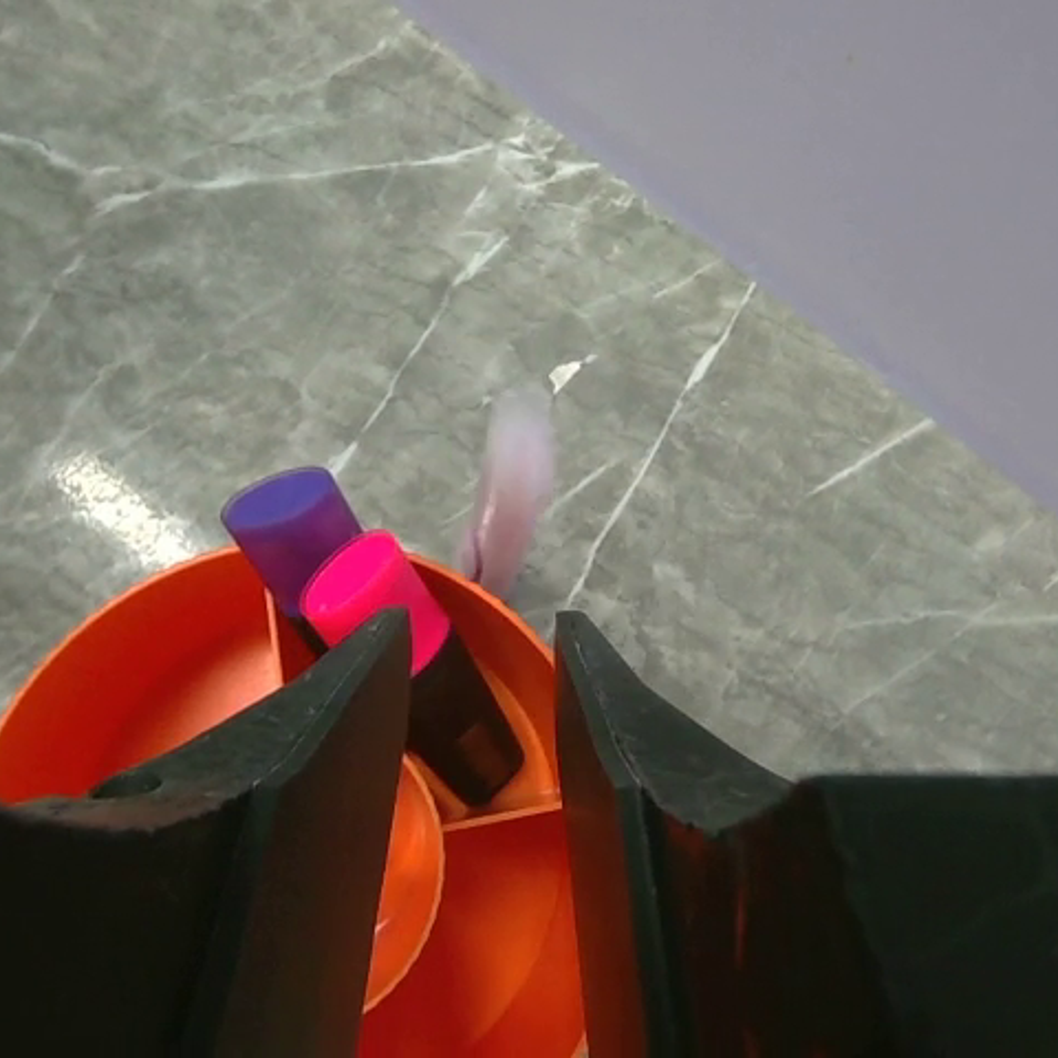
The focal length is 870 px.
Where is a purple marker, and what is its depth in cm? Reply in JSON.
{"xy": [287, 519], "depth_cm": 18.5}
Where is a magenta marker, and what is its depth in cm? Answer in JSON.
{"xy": [459, 732], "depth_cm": 22.9}
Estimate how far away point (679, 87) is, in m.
0.328
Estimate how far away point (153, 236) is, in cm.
33.9
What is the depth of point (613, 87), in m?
0.349
